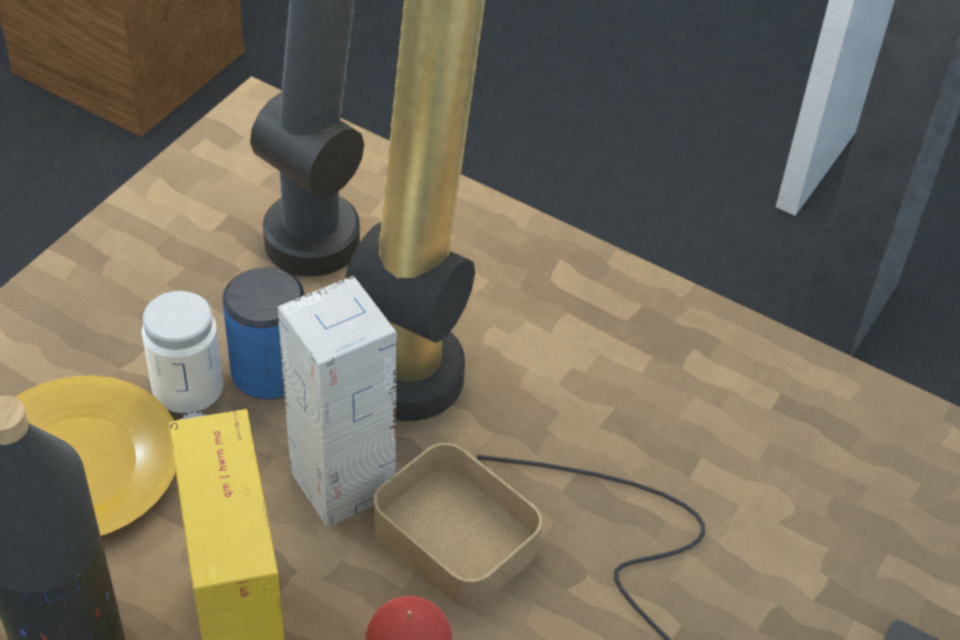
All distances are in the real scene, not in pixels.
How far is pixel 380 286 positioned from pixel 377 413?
0.122 metres

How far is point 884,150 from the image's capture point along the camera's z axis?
7.068 ft

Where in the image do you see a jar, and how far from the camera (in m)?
[182,351], 1.384 m

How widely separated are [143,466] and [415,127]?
1.342 feet

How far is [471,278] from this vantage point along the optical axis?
139.4 cm

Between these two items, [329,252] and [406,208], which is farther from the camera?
[329,252]

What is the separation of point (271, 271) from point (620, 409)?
1.157 feet

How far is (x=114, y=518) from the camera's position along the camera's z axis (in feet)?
4.440

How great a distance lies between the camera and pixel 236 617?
111.9cm

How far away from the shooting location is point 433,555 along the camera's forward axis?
135.5cm

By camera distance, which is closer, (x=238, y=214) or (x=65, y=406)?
(x=65, y=406)

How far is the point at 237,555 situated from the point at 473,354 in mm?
467

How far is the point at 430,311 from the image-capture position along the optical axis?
133.9 centimetres

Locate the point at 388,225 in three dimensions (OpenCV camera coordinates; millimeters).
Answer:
(-78, -80, 1324)

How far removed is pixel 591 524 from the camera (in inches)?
54.62

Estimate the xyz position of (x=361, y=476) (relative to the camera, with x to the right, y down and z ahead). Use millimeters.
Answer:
(-103, 135, 1347)

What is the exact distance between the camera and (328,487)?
52.36 inches

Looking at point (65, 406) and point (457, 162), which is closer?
point (457, 162)
